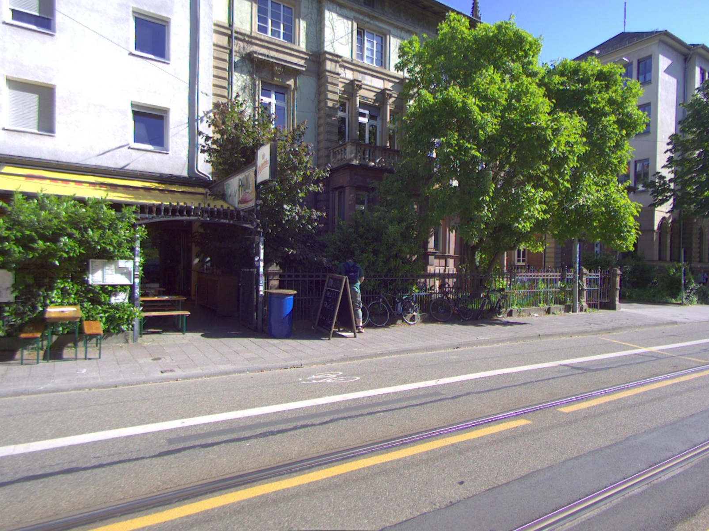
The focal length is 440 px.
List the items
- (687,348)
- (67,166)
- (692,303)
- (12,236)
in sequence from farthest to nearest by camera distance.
1. (692,303)
2. (67,166)
3. (687,348)
4. (12,236)

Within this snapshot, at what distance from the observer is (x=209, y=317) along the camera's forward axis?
10.9 meters

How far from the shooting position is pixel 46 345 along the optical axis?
7.39 meters

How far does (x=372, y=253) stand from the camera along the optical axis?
1177 centimetres

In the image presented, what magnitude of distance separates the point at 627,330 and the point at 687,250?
105 feet

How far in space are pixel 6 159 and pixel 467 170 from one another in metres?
12.2

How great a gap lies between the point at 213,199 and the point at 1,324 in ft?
17.9

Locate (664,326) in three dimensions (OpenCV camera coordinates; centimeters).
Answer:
(946, 180, 1375)

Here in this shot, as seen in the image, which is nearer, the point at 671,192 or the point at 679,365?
the point at 679,365

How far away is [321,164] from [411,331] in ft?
14.2

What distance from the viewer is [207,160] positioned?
590 inches

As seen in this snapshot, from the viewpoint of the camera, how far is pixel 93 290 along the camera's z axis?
8146mm

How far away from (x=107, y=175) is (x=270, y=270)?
6075 millimetres

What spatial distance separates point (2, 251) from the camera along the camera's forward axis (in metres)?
6.95

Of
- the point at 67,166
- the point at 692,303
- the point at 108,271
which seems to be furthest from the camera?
the point at 692,303

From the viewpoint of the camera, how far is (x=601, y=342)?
32.8ft

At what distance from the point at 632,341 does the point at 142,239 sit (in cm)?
1162

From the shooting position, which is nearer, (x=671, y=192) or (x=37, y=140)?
(x=37, y=140)

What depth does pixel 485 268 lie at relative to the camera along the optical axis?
1737 centimetres

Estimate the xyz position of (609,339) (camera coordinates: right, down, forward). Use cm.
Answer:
(604, 168, 1065)

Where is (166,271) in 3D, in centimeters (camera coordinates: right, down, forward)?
(-794, 22, 1805)

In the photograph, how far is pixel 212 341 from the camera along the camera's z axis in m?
8.48

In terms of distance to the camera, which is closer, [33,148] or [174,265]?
[33,148]
